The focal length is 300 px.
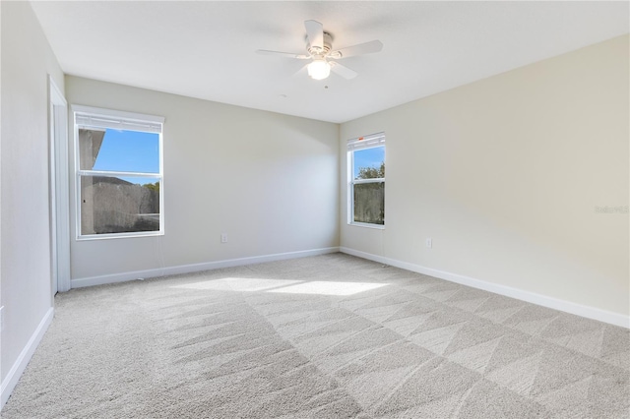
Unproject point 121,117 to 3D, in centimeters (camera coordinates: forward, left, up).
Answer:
(360, 232, 110)

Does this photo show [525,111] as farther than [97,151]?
No

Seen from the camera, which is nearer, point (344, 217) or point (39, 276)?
point (39, 276)

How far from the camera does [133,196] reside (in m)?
3.82

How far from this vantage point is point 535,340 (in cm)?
222

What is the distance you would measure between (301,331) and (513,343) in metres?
1.56

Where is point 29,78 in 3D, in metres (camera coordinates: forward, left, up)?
(2.12, 2.02, 0.93)

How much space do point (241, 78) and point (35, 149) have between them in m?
1.97

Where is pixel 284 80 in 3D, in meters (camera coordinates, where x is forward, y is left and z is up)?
(3.39, 0.34, 1.46)

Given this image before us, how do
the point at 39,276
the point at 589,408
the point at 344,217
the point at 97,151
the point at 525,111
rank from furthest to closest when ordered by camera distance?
the point at 344,217
the point at 97,151
the point at 525,111
the point at 39,276
the point at 589,408

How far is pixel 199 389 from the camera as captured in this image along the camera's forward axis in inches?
65.7

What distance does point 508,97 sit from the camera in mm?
3125

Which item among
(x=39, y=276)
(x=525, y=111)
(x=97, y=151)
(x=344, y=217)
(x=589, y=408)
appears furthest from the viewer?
(x=344, y=217)

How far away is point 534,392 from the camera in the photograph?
1650 millimetres

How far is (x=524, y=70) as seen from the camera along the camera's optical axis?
299 cm

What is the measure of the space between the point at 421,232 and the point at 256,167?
2.59 metres

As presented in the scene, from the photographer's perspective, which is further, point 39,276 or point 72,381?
point 39,276

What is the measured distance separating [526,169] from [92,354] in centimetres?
402

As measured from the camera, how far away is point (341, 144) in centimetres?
546

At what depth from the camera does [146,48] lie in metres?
2.68

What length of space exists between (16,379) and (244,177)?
322cm

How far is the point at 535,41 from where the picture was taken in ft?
8.25

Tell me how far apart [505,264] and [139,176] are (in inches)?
174
